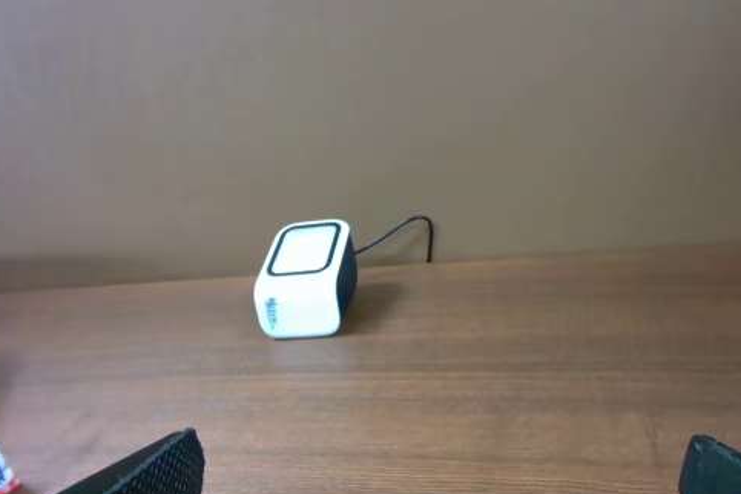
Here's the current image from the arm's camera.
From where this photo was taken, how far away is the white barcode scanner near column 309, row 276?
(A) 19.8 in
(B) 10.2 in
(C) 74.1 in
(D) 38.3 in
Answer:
A
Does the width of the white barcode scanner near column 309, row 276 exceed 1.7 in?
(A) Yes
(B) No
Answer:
A
